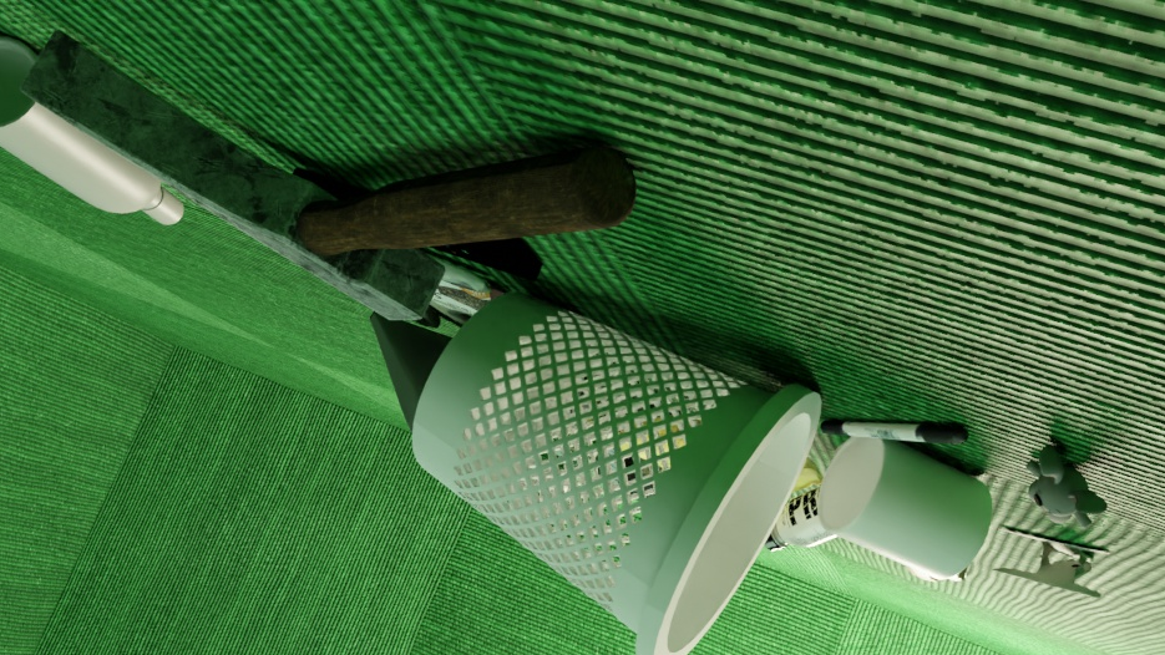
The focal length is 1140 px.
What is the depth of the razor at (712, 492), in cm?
93.9
